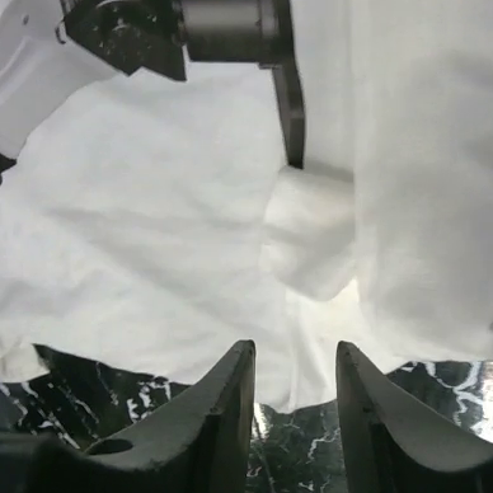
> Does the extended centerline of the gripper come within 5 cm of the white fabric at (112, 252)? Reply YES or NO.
NO
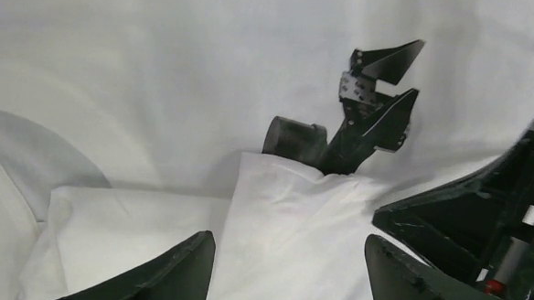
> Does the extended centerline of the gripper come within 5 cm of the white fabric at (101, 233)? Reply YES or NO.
NO
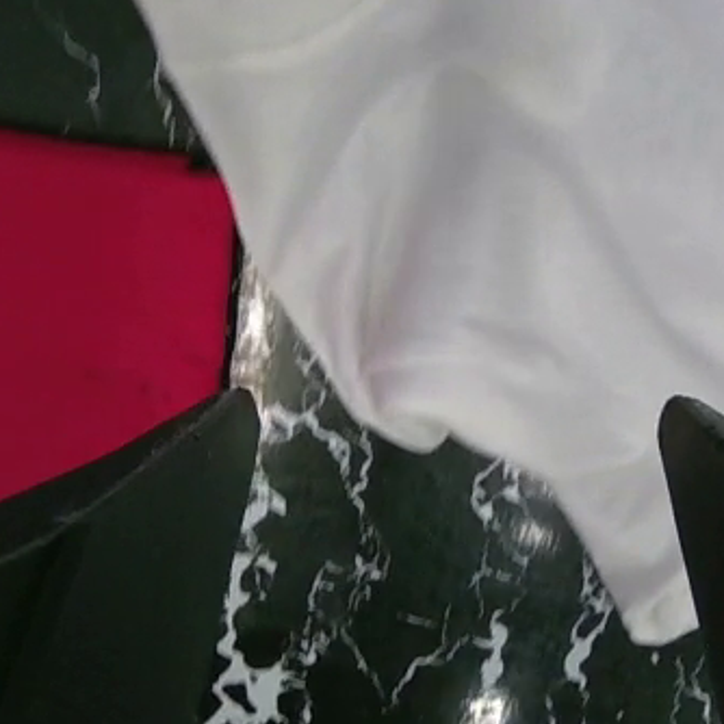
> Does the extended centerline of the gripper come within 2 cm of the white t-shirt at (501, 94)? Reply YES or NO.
NO
